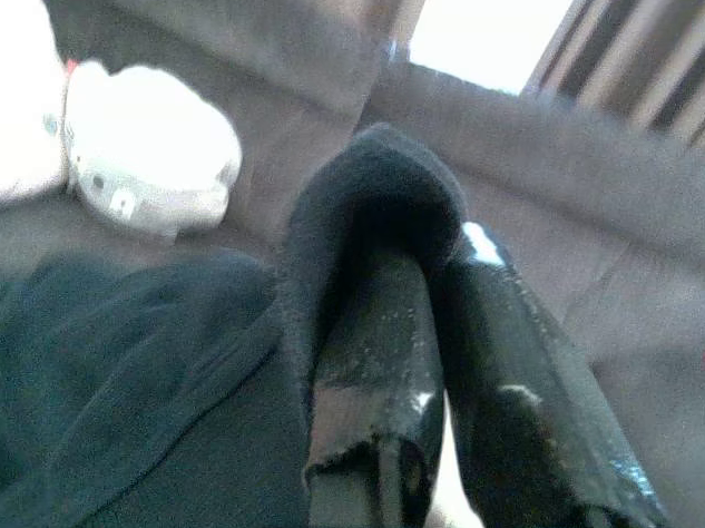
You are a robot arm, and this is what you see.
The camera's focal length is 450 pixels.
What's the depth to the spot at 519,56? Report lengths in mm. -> Somewhere near 1139mm.
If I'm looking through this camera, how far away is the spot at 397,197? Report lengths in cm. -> Its depth is about 7.6cm.
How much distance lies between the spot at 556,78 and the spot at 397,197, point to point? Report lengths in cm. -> Just about 127.5cm.
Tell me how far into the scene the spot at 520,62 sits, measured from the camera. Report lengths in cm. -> About 114.2cm.
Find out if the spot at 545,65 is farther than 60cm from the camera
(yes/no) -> yes
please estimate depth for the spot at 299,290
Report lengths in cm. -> That's 6.7cm.
